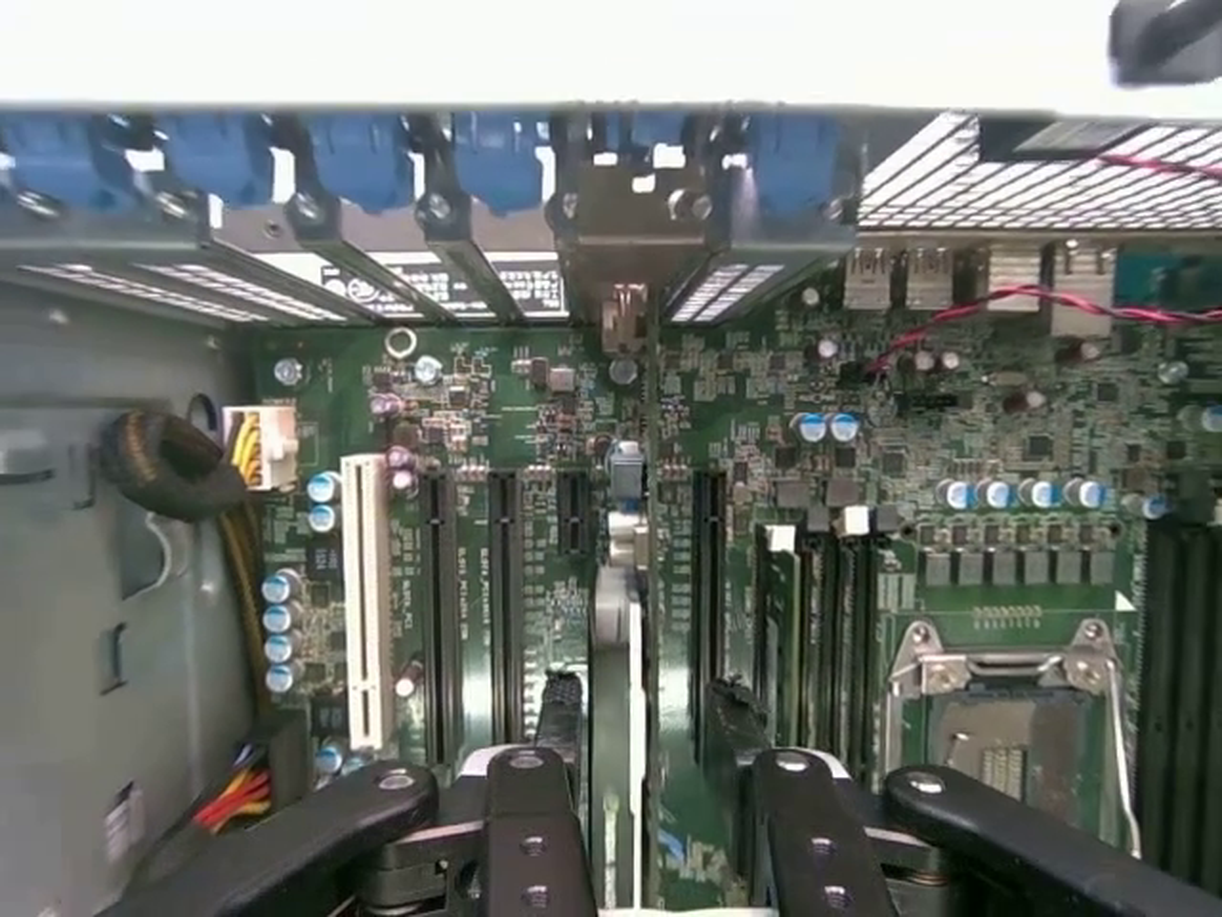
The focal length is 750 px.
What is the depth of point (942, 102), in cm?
7.7
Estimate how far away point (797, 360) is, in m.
0.228
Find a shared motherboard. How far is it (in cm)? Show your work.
Pixel: (898, 543)
Opposite edges: (269, 645), (1146, 538)
Apparent size = sqrt((1146 - 269)**2 + (645 - 538)**2) = 884 px
Actual size ~ 27.3 cm
Distance = focal length * actual size / apparent size = 750 * 27.3 / 884 = 23.2 cm
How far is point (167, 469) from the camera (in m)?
0.166
